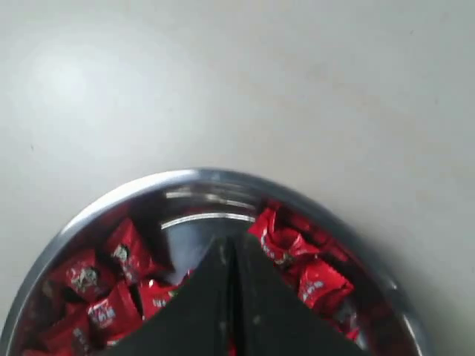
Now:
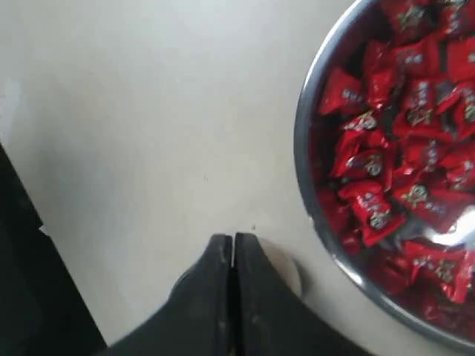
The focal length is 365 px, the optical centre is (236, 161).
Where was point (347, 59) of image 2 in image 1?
[35, 338]
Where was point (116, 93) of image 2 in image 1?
out of view
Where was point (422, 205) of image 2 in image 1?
out of view
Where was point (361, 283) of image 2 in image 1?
out of view
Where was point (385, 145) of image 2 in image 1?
out of view
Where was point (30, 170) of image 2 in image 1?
out of view
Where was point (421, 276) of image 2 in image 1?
out of view
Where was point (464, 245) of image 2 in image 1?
out of view
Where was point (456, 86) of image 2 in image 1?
hidden
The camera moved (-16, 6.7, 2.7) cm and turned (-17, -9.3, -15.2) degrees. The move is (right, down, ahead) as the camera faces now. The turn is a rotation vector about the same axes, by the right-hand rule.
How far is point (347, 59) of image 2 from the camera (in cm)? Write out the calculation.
In image 1: (35, 338)
Lens distortion: small
Corrected for the turn = (35, 338) rotated by (17, 9.3, 15.2) degrees = (97, 169)
Disparity in x = 97 − 347 = -250 px
Pixels from centre = 97 − 236 = -139 px
Depth = (focal length × move right − pixels from centre × move ahead) / disparity = (365 × (-16) − (-139) × 2.7) / (-250) = (-5840 − (-375.3)) / (-250) = -5464.7 / (-250) = 21.9 cm
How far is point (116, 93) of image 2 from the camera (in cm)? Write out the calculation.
In image 1: out of view, so can't triangulate
Estimated depth ≈ 32.2 cm
